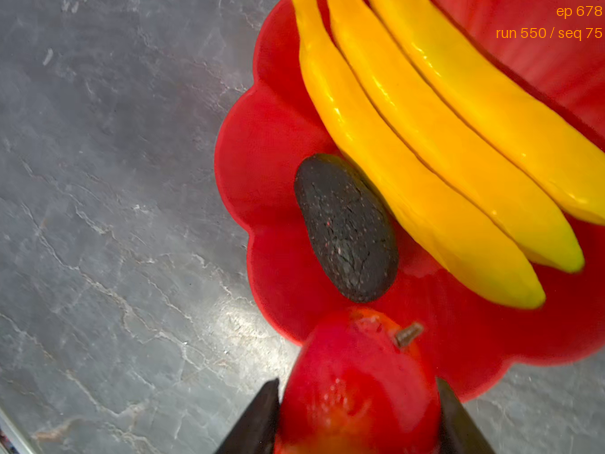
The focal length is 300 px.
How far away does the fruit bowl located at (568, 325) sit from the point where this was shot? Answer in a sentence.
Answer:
The depth is 0.143 m.
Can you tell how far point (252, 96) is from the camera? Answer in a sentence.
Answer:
The depth is 0.198 m.
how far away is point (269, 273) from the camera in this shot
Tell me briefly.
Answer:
0.193 m, roughly.
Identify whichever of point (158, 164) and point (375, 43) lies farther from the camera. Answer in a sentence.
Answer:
Point (158, 164) sits farther back.
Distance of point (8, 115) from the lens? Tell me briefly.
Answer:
Looks like 0.323 m.
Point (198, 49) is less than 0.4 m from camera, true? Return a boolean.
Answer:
True
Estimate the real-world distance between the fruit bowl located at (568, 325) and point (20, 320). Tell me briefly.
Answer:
Roughly 0.416 m in a straight line.
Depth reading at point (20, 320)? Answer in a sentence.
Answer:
It's roughly 0.303 m from the lens.
